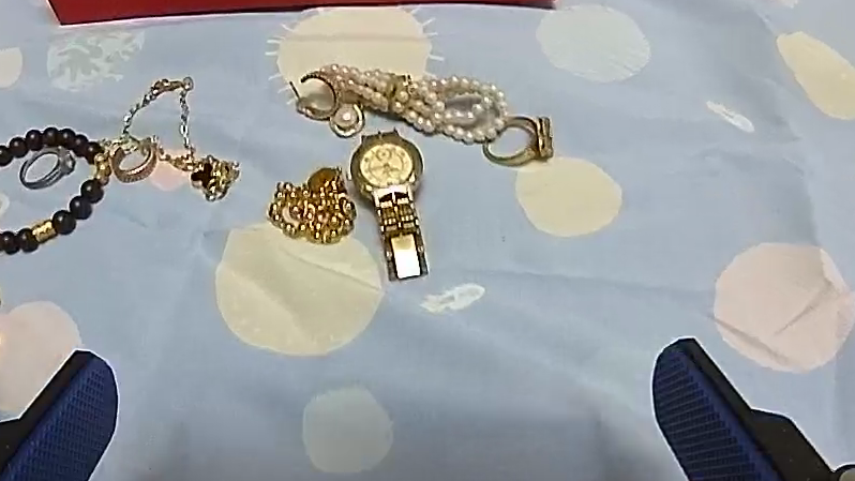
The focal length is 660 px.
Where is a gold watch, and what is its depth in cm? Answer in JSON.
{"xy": [387, 169], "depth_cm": 20.6}
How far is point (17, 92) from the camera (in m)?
0.266
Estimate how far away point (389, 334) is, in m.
0.180
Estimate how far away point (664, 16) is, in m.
0.260
